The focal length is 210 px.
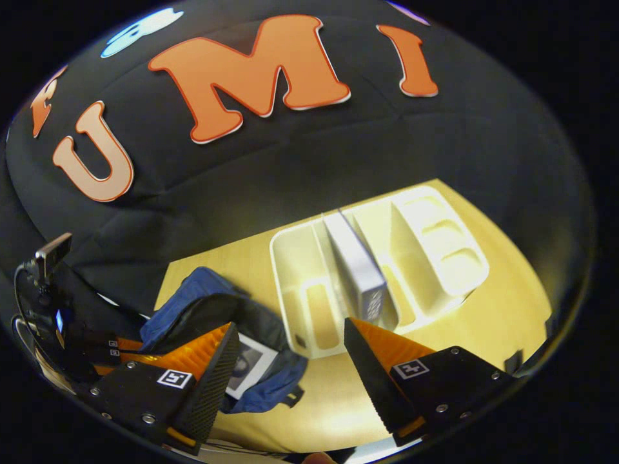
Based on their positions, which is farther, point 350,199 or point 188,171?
point 350,199

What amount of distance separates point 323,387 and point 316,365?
6.4cm

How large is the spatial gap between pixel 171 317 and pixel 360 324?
44.0 centimetres

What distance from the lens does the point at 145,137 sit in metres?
0.295

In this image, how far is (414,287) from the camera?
385 mm

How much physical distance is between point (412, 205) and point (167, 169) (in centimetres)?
53.5

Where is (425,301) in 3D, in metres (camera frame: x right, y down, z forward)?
(0.230, 0.147, 0.335)

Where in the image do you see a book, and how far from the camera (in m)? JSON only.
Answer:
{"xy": [251, 364], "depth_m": 0.304}

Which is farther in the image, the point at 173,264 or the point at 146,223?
the point at 173,264

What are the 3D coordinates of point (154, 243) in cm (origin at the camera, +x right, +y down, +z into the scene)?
(-50.6, 4.2, 54.2)

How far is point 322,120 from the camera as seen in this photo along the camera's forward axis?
39.9 cm

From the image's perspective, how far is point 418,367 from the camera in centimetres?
6.5

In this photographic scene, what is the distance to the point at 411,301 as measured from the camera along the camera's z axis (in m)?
0.387

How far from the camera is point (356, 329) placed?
0.122m

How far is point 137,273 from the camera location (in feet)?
1.913

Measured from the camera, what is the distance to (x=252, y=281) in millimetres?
532

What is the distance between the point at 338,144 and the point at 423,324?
49.8 cm

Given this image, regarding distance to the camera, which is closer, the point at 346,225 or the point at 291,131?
the point at 346,225
